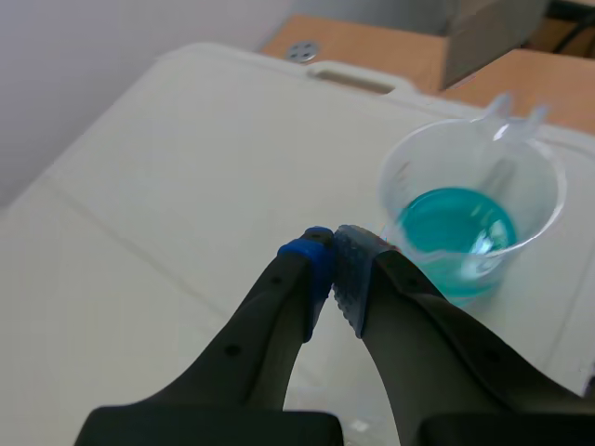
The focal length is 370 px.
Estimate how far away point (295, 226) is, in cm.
32.5
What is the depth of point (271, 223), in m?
0.333
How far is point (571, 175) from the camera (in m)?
0.279
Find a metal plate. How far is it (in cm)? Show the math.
Pixel: (302, 51)
Edge pixels: (286, 52), (317, 52)
Apparent size = 317 - 286 = 31 px
Physical size ~ 6.8 cm
Distance from the camera = focal length * physical size / apparent size = 370 * 6.8 / 31 = 81.2 cm
